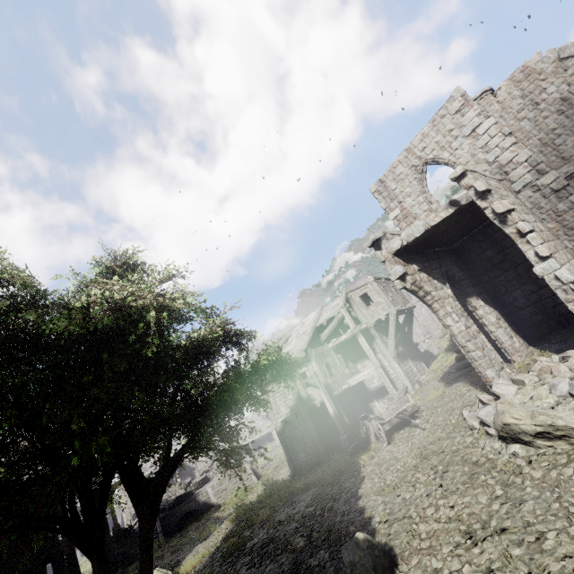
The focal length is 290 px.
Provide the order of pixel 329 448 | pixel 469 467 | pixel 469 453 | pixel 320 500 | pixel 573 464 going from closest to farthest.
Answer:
1. pixel 573 464
2. pixel 469 467
3. pixel 469 453
4. pixel 320 500
5. pixel 329 448

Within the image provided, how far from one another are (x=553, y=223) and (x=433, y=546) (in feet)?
40.1

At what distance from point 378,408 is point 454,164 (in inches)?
623

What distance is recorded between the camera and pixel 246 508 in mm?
16359

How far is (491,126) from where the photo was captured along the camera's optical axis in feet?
40.3

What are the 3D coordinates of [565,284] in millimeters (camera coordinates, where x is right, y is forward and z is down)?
(7342, 7566, -59)

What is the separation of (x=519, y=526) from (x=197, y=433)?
23.1 feet

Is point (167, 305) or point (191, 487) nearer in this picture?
point (167, 305)

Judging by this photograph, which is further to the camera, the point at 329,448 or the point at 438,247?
the point at 329,448

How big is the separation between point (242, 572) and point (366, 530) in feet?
17.0

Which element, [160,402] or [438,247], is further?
[438,247]

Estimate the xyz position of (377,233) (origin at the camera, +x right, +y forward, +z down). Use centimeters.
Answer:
(339, 1080, -201)

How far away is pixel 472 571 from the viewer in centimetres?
451

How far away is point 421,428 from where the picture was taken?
1138cm

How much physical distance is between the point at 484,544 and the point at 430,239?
9.04 m

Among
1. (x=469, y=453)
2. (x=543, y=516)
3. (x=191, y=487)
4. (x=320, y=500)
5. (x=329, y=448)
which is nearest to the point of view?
(x=543, y=516)

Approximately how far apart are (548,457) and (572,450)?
1.41ft

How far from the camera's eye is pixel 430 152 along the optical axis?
563 inches

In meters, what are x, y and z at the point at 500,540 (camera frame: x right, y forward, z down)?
(3.50, 4.70, 4.15)

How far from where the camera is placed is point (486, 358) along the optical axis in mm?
9562

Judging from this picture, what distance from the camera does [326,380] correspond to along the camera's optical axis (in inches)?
699

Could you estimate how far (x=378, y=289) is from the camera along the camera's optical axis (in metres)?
20.5

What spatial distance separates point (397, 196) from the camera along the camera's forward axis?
15.9 m
